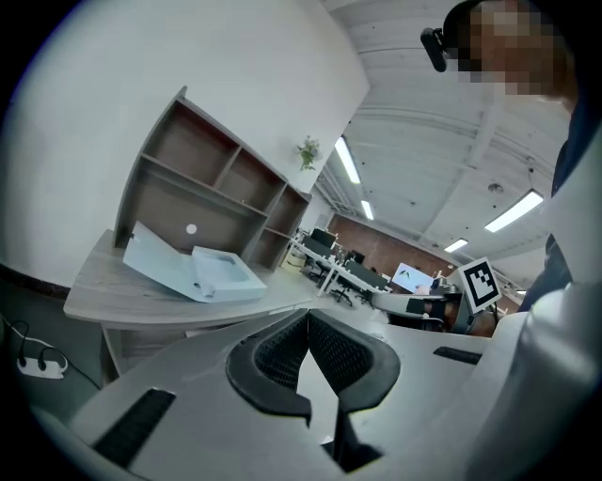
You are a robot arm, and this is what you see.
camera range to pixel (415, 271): 364.0 cm
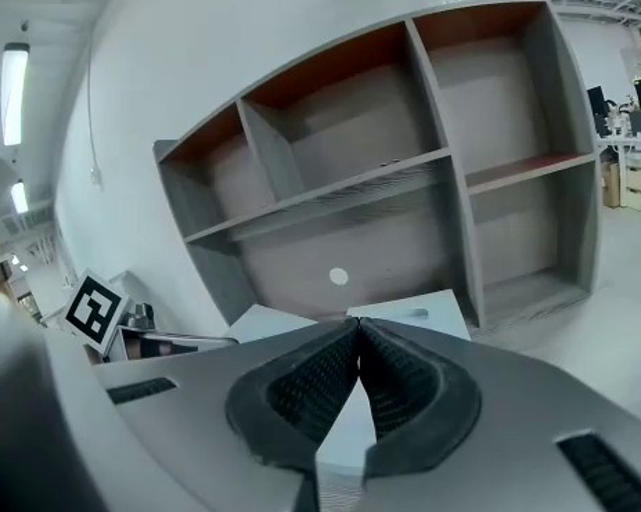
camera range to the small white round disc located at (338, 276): 54.3 cm
